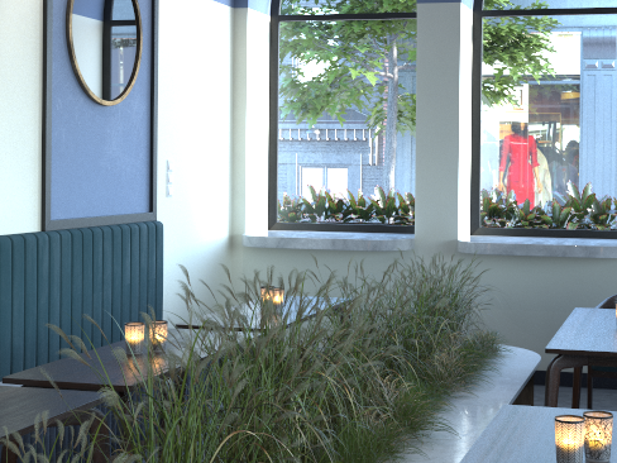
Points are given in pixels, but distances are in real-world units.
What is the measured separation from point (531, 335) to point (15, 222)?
372 cm

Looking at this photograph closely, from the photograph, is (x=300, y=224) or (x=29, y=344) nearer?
(x=29, y=344)

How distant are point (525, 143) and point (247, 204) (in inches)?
83.7

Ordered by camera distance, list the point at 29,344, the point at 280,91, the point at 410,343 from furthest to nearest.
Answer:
the point at 280,91 → the point at 29,344 → the point at 410,343

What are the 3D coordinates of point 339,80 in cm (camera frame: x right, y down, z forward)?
(24, -117, 865)

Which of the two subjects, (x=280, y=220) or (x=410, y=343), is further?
(x=280, y=220)

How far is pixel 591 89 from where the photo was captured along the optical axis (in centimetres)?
805

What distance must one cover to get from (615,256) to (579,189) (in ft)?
3.08

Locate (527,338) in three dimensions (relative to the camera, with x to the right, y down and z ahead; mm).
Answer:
(1535, 747, 7799)

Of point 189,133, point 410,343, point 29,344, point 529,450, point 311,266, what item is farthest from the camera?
point 311,266

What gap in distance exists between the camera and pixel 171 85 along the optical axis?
7.41m

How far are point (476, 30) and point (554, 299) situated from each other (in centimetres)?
210

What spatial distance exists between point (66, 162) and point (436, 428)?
277cm

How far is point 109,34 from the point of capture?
21.6 feet

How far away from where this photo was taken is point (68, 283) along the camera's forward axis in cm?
613

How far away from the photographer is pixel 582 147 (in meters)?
8.09

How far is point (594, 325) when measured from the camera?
534cm

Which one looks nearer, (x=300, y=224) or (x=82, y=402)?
(x=82, y=402)

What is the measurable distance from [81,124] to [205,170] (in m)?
1.72

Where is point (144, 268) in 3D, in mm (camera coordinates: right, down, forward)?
(-995, 224, 6965)

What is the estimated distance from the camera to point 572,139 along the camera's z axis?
319 inches

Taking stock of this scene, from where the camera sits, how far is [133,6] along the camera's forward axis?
6.84 meters

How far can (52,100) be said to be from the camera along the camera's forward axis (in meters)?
6.05
